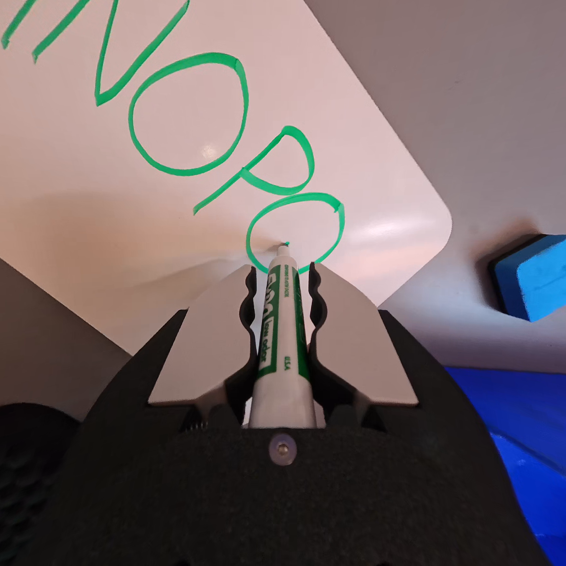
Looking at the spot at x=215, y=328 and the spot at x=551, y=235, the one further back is the spot at x=551, y=235.
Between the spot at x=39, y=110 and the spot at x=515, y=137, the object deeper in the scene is the spot at x=515, y=137.
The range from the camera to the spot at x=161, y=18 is 128 millimeters.
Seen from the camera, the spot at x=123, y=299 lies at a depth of 157 millimeters.
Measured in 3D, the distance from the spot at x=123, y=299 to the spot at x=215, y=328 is 109 millimeters.
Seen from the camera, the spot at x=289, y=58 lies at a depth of 138 millimeters.
